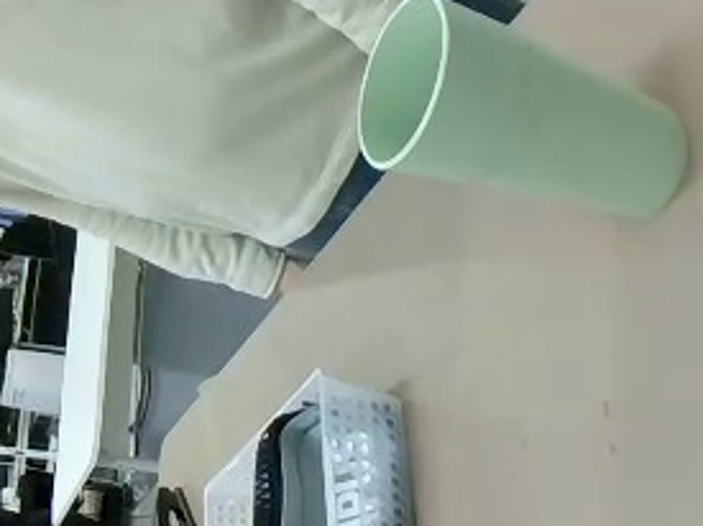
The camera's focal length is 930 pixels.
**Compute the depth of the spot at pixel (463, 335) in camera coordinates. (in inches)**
Approximately 23.7 in

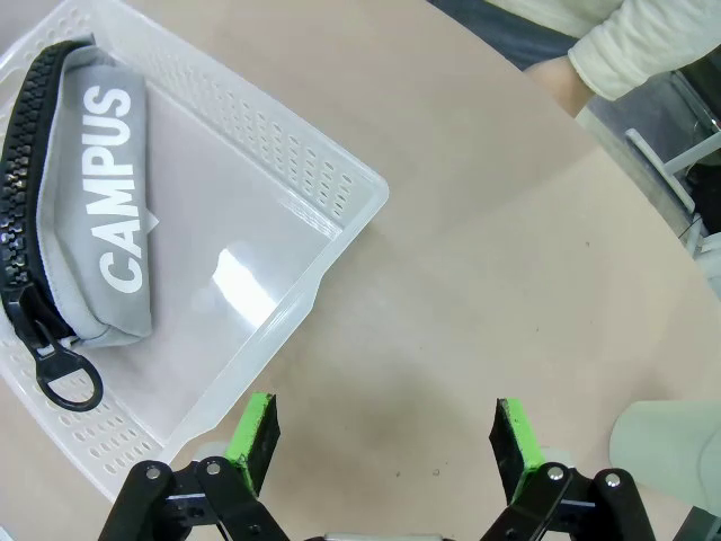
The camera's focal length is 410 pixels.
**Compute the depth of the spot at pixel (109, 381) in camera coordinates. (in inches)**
Approximately 9.5 in

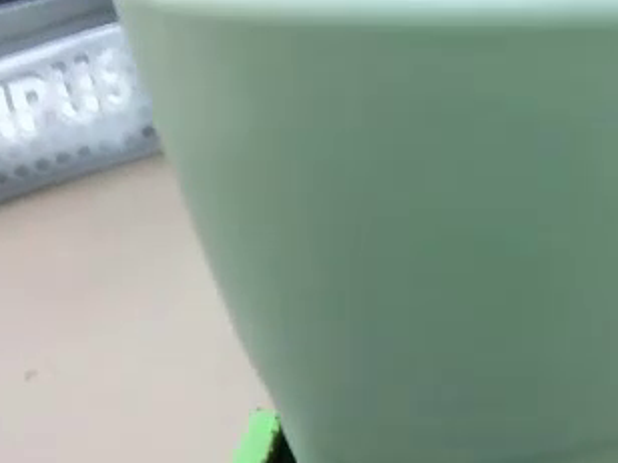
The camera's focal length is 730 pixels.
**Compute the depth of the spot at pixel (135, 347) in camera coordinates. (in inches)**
Approximately 10.1 in

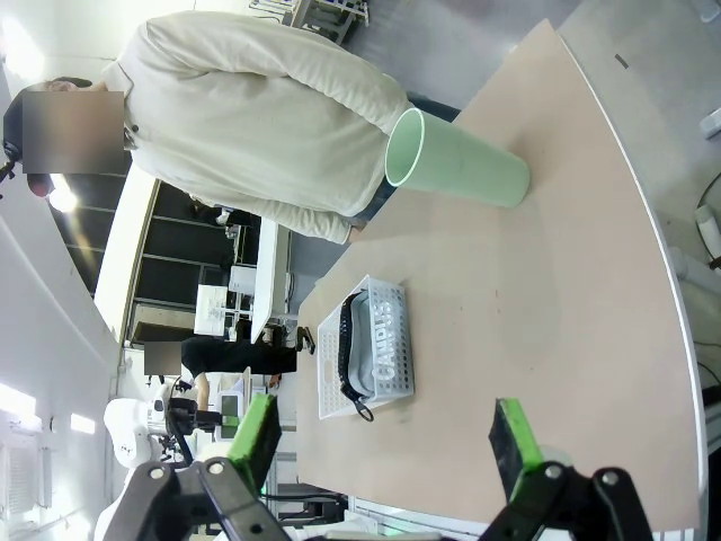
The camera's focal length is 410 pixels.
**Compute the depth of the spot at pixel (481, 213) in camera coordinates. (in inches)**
Approximately 19.6 in

